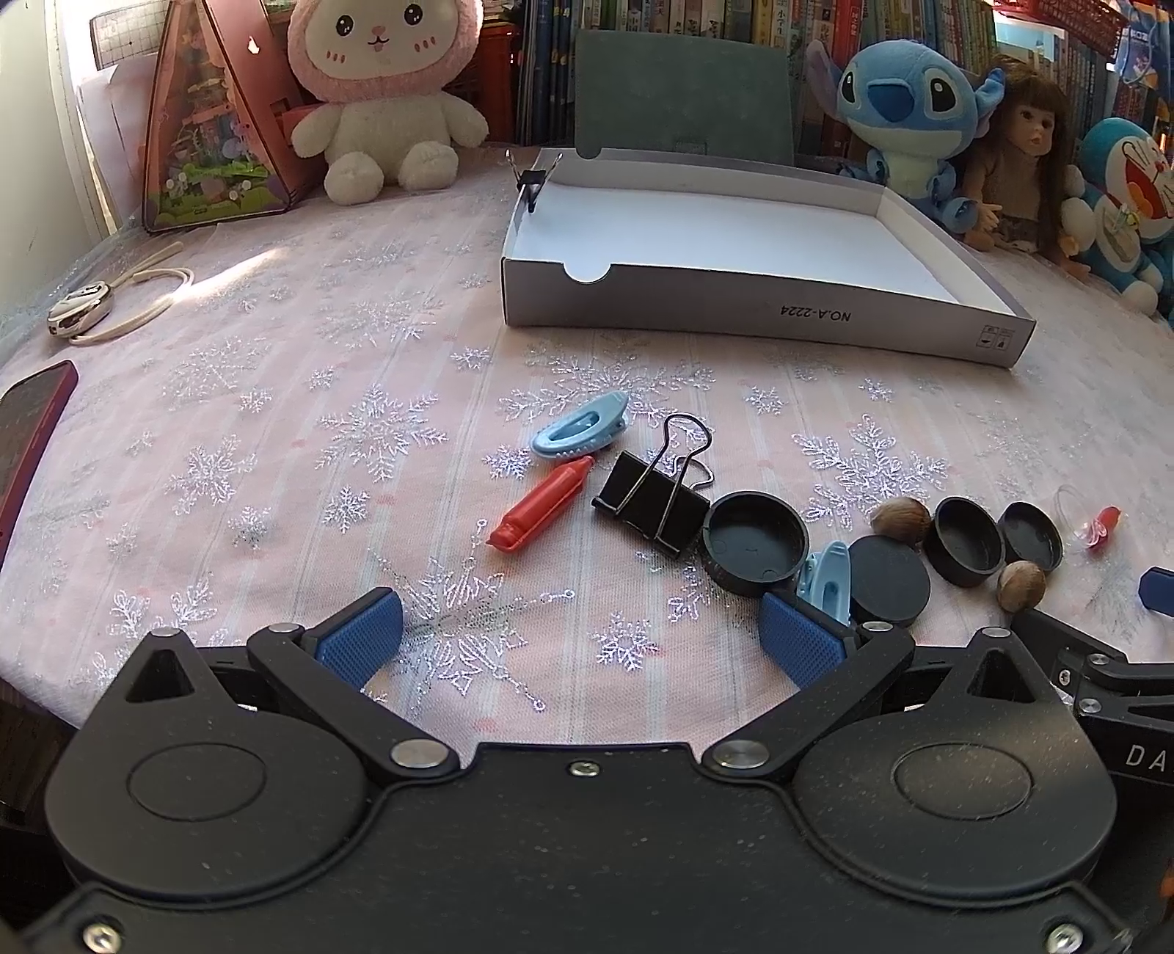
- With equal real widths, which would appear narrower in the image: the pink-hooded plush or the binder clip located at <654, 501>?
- the pink-hooded plush
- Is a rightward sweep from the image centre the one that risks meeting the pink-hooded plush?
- no
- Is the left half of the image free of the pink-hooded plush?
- no
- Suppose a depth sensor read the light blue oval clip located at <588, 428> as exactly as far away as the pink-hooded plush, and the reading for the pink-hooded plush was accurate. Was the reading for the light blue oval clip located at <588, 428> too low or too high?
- too high
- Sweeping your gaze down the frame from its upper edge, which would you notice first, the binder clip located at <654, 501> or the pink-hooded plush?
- the pink-hooded plush
